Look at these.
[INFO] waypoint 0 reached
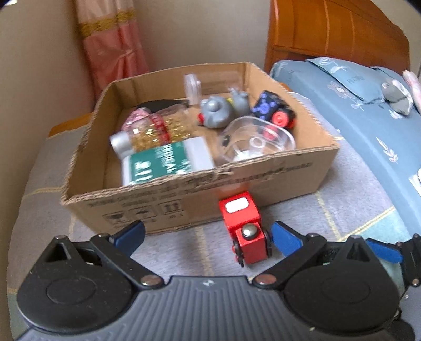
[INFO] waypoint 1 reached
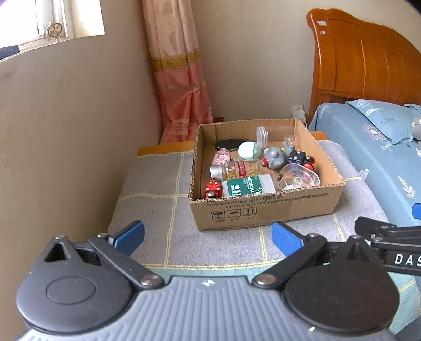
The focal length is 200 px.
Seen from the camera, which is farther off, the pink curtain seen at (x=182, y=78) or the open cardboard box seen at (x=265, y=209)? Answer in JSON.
{"result": "pink curtain"}

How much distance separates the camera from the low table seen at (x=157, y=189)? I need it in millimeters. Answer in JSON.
{"result_mm": 405}

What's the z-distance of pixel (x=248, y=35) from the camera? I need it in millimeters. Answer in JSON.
{"result_mm": 915}

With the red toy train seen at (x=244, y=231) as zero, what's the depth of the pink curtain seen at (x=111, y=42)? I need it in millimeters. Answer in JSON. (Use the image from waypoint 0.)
{"result_mm": 400}

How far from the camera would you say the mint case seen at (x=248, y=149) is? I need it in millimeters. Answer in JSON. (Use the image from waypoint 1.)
{"result_mm": 424}

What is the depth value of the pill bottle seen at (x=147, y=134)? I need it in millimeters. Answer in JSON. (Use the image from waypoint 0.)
{"result_mm": 199}

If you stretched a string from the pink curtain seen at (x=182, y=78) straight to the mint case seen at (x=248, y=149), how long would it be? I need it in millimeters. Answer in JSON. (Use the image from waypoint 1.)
{"result_mm": 572}

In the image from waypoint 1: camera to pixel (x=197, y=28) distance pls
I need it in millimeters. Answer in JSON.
{"result_mm": 889}

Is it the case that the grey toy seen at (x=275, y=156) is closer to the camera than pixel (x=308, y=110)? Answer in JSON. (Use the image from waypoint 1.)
{"result": true}

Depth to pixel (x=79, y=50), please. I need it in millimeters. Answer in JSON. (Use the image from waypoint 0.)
{"result_mm": 525}

